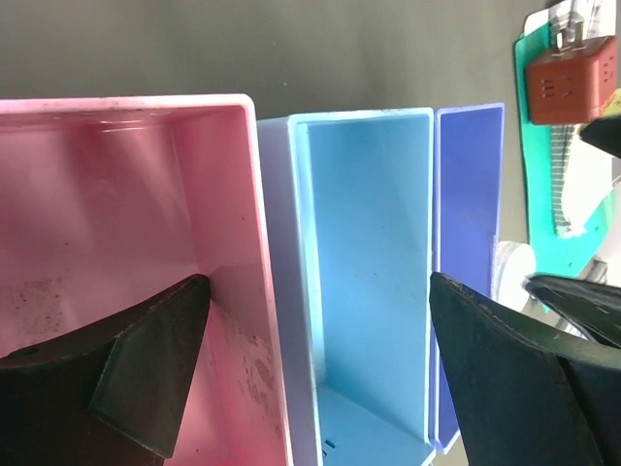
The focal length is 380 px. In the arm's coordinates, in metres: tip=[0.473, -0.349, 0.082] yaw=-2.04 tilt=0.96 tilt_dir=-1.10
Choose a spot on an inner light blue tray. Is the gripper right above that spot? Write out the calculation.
Inner light blue tray: at (374, 262)
Spot straight below the gripper: (252, 261)
Offset right in the image ≈ 0.044 m
Offset up in the image ≈ -0.001 m
Image right, in the arm's axes = (cos(yaw), sin(yaw)) = (cos(-2.04), sin(-2.04)) = (-0.452, -0.892)
Image up, in the arm's axes = (-sin(yaw), cos(yaw)) = (0.892, -0.452)
Move = offset right * image right + offset up * image up = 0.044 * (-0.452, -0.892) + (-0.001) * (0.892, -0.452) = (-0.021, -0.039) m
Target = tip + move = (0.473, -0.349) + (-0.021, -0.039) = (0.452, -0.388) m
Distance to move = sqrt((-0.021)^2 + (-0.039)^2) = 0.044 m
Lined up (within 0.02 m)? 0.044 >= 0.02, so no
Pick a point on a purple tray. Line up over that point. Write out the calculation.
Purple tray: at (468, 243)
Spot straight below the gripper: (252, 261)
Offset right in the image ≈ 0.116 m
Offset up in the image ≈ 0.002 m
Image right, in the arm's axes = (cos(yaw), sin(yaw)) = (cos(-2.04), sin(-2.04)) = (-0.452, -0.892)
Image up, in the arm's axes = (-sin(yaw), cos(yaw)) = (0.892, -0.452)
Move = offset right * image right + offset up * image up = 0.116 * (-0.452, -0.892) + 0.002 * (0.892, -0.452) = (-0.051, -0.104) m
Target = tip + move = (0.473, -0.349) + (-0.051, -0.104) = (0.422, -0.453) m
Distance to move = sqrt((-0.051)^2 + (-0.104)^2) = 0.116 m
Lined up before moving (within 0.02 m)? 0.116 >= 0.02, so no
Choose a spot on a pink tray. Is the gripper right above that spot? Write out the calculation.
Pink tray: at (116, 194)
Spot straight below the gripper: (252, 261)
Offset right in the image ≈ -0.059 m
Offset up in the image ≈ 0.035 m
Image right, in the arm's axes = (cos(yaw), sin(yaw)) = (cos(-2.04), sin(-2.04)) = (-0.452, -0.892)
Image up, in the arm's axes = (-sin(yaw), cos(yaw)) = (0.892, -0.452)
Move = offset right * image right + offset up * image up = -0.059 * (-0.452, -0.892) + 0.035 * (0.892, -0.452) = (0.058, 0.037) m
Target = tip + move = (0.473, -0.349) + (0.058, 0.037) = (0.531, -0.312) m
Distance to move = sqrt(0.058^2 + 0.037^2) = 0.069 m
Lined up (within 0.02 m)? 0.069 >= 0.02, so no
